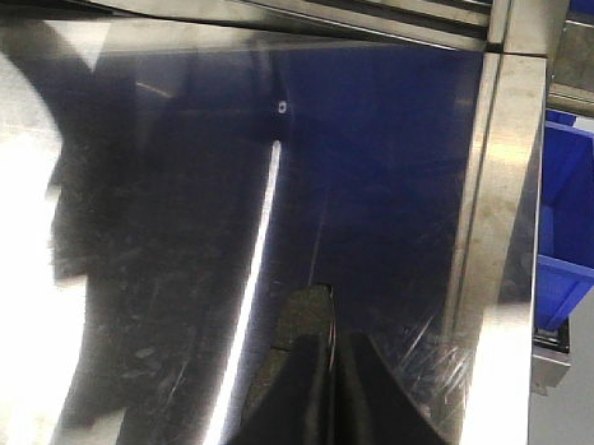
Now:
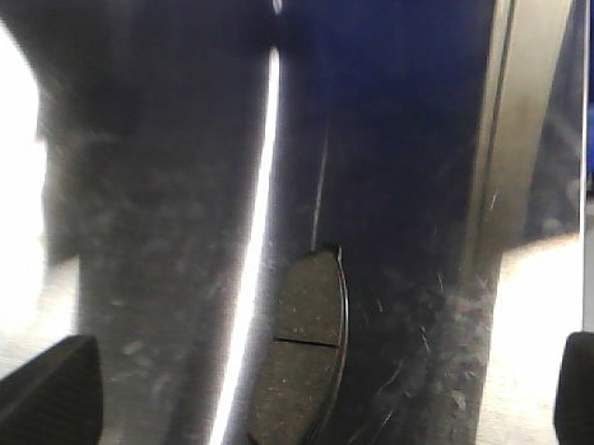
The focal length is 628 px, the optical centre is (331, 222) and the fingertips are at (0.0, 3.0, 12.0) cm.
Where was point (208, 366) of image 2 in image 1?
[210, 371]
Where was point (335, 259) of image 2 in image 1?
[328, 293]
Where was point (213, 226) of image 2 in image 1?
[225, 264]
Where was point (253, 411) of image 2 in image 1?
[247, 404]
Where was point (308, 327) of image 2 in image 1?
[301, 340]
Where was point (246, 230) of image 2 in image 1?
[252, 268]
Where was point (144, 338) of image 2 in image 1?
[156, 346]
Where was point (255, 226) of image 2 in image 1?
[260, 266]
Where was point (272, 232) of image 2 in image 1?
[274, 272]
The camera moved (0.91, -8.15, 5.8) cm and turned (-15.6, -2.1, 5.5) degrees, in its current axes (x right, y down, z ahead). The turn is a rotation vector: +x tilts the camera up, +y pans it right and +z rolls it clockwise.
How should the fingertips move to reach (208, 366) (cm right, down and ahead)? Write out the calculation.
Match in image 1: (210, 371)
Lens distortion: small
Corrected for the turn = (210, 371) rotated by (15.6, 2.1, -5.5) degrees = (243, 207)
Parallax in y = 207 - 366 = -159 px
Pixels from centre = 207 - 222 = -15 px
Depth = (focal length * move down - pixels from centre * move ahead) / parallax = (628 * (-8.15) - (-15) * 5.8) / (-159) = (-5118.2 - (-87)) / (-159) = -5031.2 / (-159) = 31.6 cm
Right of the camera = (x - centre x) * depth / focal length = (208 - 331) * 31.6 / 628 = -6.2 cm
Down from the camera = (y - centre y) * depth / focal length = (366 - 222) * 31.6 / 628 = 7.2 cm
Offset = (right, down, depth) - fingertips = (-6.2, 7.2, 31.6) - (0.0, 3.0, 12.0) = (-6.2, 4.2, 19.6) cm
If I closed now, would that point be between the fingertips? no
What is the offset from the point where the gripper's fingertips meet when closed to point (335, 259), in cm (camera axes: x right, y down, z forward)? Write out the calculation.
Match in image 1: (328, 293)
Lens distortion: small
Corrected for the turn = (328, 293) rotated by (15.6, 2.1, -5.5) degrees = (350, 120)
Parallax in y = 120 - 259 = -139 px
Pixels from centre = 120 - 222 = -102 px
Depth = (focal length * move down - pixels from centre * move ahead) / parallax = (628 * (-8.15) - (-102) * 5.8) / (-139) = (-5118.2 - (-591.6)) / (-139) = -4526.6 / (-139) = 32.6 cm
Right of the camera = (x - centre x) * depth / focal length = (335 - 331) * 32.6 / 628 = 0.2 cm
Down from the camera = (y - centre y) * depth / focal length = (259 - 222) * 32.6 / 628 = 1.9 cm
Offset = (right, down, depth) - fingertips = (0.2, 1.9, 32.6) - (0.0, 3.0, 12.0) = (0.2, -1.1, 20.6) cm
If I closed now, would that point be between the fingertips? no
